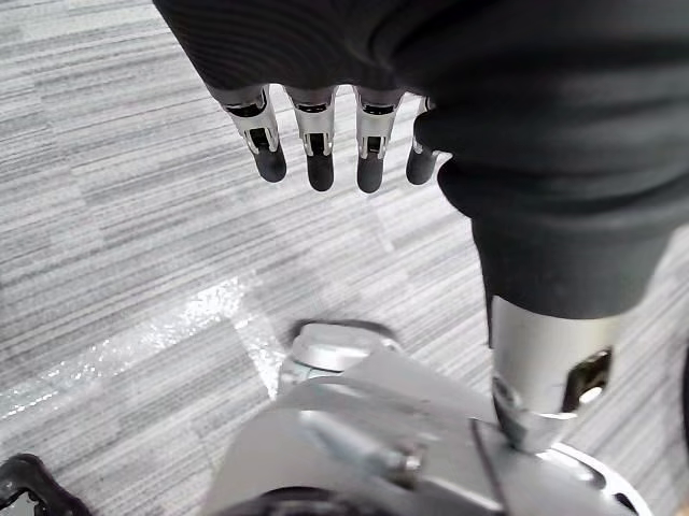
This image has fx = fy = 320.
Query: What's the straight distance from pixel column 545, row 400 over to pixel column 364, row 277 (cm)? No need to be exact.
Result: around 49 cm
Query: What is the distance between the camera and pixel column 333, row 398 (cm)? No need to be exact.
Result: around 15 cm
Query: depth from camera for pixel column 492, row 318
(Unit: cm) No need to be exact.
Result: around 8 cm
